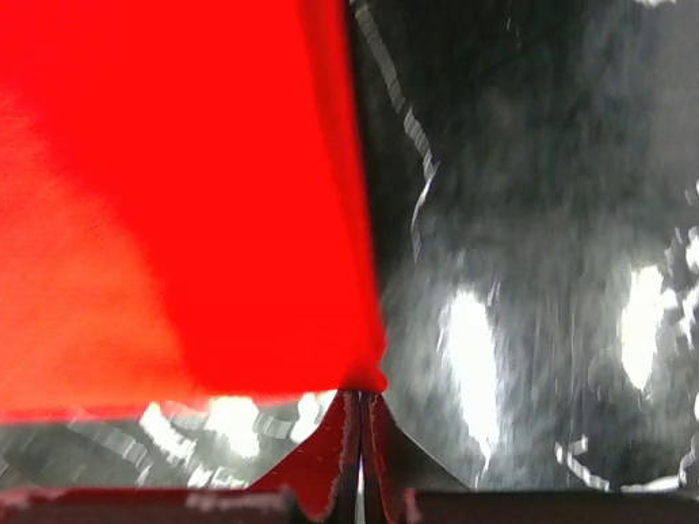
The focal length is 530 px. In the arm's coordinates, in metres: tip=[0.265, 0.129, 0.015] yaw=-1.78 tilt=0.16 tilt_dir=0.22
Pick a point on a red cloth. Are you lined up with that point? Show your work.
Red cloth: pixel (148, 236)
Going straight down, the gripper lands at: (361, 382)
Error right in the picture ≈ -0.043 m
Error up in the picture ≈ 0.054 m
Picture right, in the arm's axes = (cos(yaw), sin(yaw)) = (cos(-1.78), sin(-1.78)) = (-0.208, -0.978)
Picture up, in the arm's axes = (-sin(yaw), cos(yaw)) = (0.978, -0.208)
Move = error right × picture right + error up × picture up = -0.043 × (-0.208, -0.978) + 0.054 × (0.978, -0.208) = (0.062, 0.031) m
Goal = tip + move = (0.265, 0.129) + (0.062, 0.031) = (0.327, 0.160) m
Distance to move = √(0.062² + 0.031²) = 0.069 m
Lined up (within 0.02 m)? 0.069 ≥ 0.02, so no
